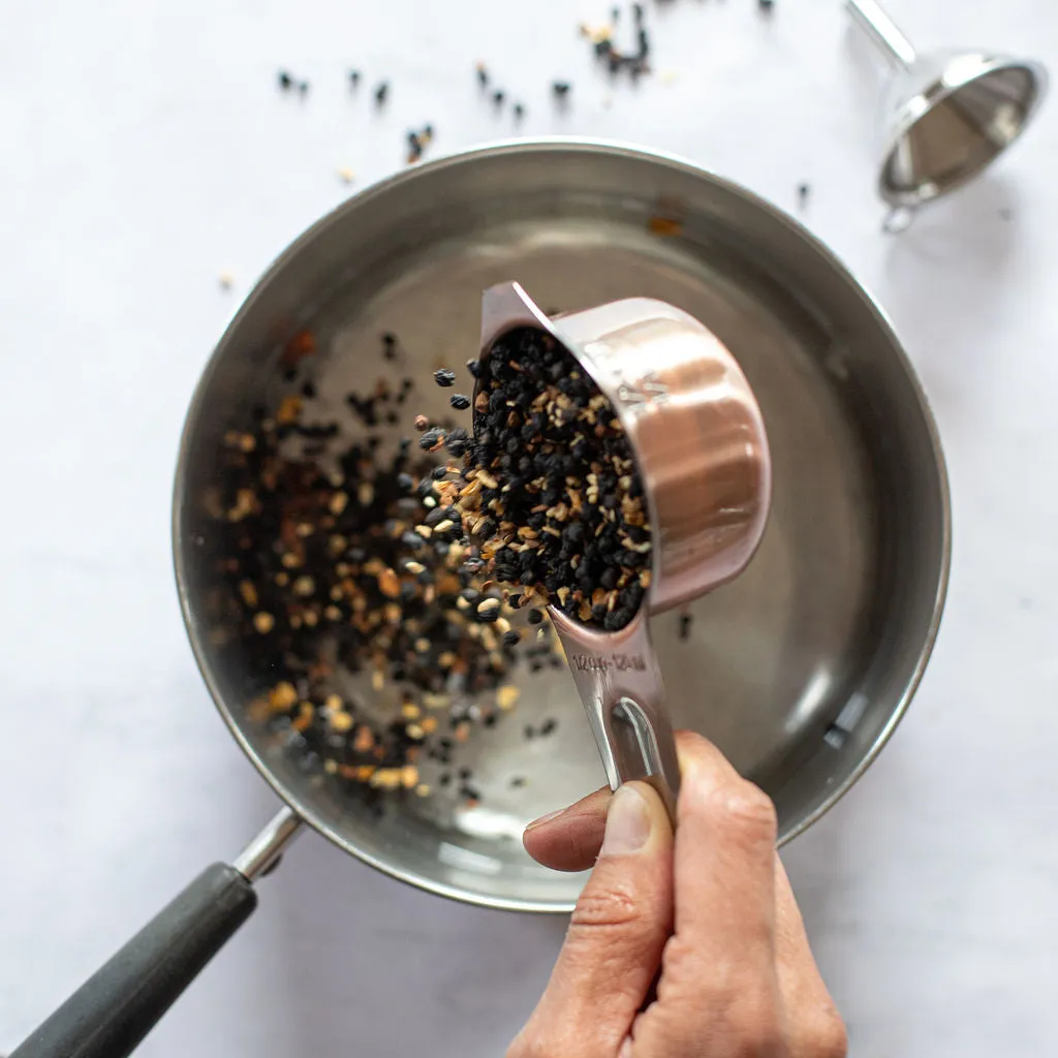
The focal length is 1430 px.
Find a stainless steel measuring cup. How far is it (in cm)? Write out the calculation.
Position in the image: (680, 494)
Edges: (651, 300), (672, 811)
Span in pixels = √((672 - 651)² + (811 - 300)²) = 511 px
True span ≈ 11.8 cm
Distance = focal length · true span / span in pixels = 1430 · 11.8 / 511 = 33.0 cm
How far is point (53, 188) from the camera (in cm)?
45.7
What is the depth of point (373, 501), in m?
0.447
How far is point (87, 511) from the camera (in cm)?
45.3
